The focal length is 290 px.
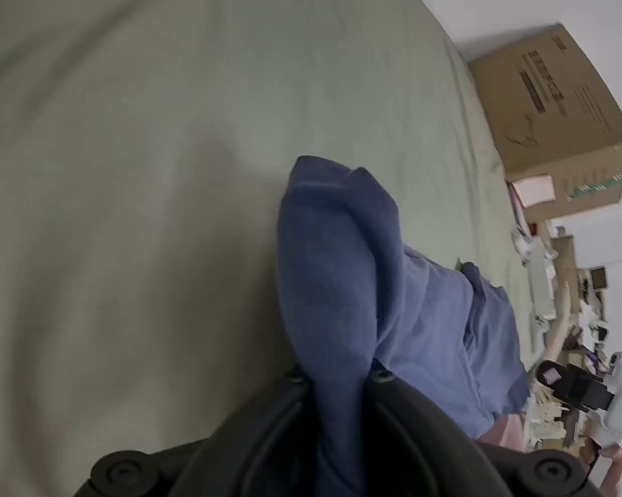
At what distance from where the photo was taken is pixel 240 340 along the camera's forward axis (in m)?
0.125

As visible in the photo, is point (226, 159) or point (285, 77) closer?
point (226, 159)

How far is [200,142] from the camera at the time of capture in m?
0.127

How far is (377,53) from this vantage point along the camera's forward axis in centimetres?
28.2

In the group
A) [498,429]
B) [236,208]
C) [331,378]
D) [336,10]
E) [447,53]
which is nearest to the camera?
[331,378]

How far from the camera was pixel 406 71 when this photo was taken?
0.332m

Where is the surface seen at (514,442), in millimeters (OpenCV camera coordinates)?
(330, 331, 322)

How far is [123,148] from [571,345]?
200.2cm

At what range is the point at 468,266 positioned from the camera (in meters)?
0.304

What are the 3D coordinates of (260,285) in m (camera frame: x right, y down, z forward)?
(-0.025, 0.018, 0.137)

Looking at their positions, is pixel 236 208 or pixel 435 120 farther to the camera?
pixel 435 120

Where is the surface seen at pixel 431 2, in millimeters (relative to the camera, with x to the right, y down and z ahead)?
(404, -877, 696)

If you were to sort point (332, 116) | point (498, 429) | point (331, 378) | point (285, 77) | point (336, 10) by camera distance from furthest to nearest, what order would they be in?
1. point (498, 429)
2. point (336, 10)
3. point (332, 116)
4. point (285, 77)
5. point (331, 378)

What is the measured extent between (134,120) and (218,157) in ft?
0.150

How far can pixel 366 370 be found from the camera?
0.289ft

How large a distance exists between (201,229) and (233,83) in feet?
0.296

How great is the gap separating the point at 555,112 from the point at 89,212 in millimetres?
1128

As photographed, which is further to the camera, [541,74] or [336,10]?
[541,74]

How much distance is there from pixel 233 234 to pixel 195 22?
13.5cm

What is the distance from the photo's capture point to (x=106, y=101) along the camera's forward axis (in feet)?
0.317

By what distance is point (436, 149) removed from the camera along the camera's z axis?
0.330 meters

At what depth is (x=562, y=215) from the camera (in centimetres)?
92.4

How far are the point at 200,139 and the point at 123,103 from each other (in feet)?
0.141
